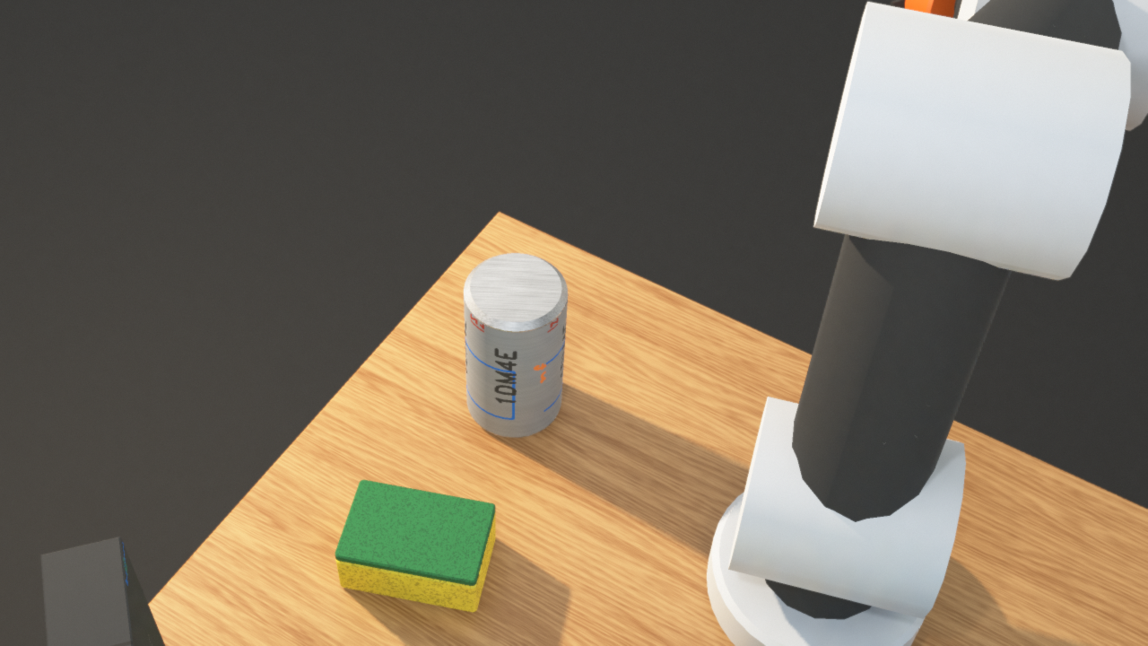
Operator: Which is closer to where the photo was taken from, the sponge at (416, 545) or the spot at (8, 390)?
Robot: the sponge at (416, 545)
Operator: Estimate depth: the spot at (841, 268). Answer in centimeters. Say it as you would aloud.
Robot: sixty-six centimetres
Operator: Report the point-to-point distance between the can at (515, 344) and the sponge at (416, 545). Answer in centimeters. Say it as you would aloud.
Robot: fourteen centimetres
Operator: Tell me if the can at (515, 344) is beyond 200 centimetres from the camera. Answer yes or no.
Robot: no
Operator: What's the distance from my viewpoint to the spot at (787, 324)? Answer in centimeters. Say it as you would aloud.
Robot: two hundred two centimetres
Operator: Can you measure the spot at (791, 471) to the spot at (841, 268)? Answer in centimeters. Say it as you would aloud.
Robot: fourteen centimetres
